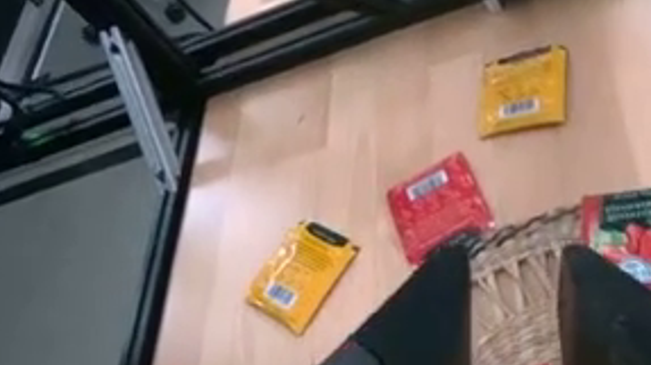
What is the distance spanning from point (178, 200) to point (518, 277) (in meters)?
0.332

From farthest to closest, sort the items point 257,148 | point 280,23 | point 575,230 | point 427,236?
point 280,23, point 257,148, point 427,236, point 575,230

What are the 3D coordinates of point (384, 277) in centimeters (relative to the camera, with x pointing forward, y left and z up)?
(50.7, -4.2, -6.5)

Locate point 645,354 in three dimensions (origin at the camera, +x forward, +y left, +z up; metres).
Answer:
(0.071, -0.033, -0.018)

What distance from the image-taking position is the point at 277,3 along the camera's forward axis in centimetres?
76.0

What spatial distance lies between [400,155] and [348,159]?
4.7 cm

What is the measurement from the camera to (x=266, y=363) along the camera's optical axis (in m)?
0.519

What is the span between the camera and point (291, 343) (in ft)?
1.697

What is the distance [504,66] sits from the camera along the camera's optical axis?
55.3 cm

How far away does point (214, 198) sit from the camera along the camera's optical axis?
649 mm

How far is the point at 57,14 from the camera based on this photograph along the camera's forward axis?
3152mm

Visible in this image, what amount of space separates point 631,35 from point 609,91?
0.053 meters

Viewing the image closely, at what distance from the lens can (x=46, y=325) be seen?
6.558ft

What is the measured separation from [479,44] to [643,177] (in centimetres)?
19.5

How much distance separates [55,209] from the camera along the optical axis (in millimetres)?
2283

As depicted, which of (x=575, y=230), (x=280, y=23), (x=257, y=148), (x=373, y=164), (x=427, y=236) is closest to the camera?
(x=575, y=230)

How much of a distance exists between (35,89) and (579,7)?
0.608m

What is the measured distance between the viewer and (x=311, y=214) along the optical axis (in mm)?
577

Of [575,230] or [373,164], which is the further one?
[373,164]

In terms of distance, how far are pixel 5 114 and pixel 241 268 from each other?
40.1 centimetres

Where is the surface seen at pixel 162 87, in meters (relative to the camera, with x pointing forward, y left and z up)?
(0.720, 0.149, 0.090)

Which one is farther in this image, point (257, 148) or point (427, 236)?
point (257, 148)

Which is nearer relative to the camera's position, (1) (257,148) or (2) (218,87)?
(1) (257,148)
